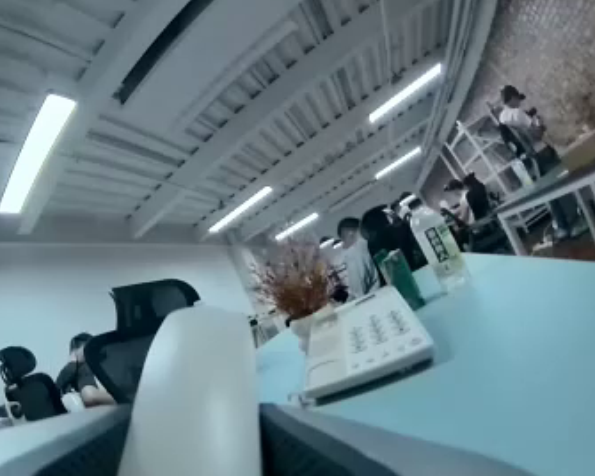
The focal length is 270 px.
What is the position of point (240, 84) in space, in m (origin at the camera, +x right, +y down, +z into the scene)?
(-0.498, -1.614, 2.620)

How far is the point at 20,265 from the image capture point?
6.089 ft

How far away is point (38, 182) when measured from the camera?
165.7 cm

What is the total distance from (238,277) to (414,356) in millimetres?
5270

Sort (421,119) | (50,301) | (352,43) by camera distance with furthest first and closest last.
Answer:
(421,119) > (352,43) > (50,301)

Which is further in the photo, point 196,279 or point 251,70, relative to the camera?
point 196,279

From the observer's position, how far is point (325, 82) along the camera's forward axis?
335.6 cm

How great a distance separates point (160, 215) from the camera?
11.228 ft

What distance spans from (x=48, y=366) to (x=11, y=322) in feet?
2.02

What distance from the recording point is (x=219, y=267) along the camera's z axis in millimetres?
5037

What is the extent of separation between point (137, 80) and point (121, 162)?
1276 millimetres

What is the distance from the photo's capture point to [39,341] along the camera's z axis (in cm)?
171.9

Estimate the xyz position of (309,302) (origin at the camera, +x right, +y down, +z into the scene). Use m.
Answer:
(0.030, 0.137, 0.582)

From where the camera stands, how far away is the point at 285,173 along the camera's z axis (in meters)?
4.49

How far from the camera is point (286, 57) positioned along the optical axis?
8.770 ft

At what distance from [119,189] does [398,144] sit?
17.826ft

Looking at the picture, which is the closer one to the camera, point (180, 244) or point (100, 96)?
point (100, 96)

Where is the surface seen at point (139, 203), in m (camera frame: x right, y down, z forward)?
(-2.239, -0.562, 3.425)

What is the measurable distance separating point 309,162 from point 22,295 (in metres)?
4.39

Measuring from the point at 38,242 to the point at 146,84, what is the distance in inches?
91.15

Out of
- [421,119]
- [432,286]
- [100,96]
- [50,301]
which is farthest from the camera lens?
[421,119]

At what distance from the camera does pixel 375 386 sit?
0.964 feet

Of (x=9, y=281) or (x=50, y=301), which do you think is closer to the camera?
(x=9, y=281)
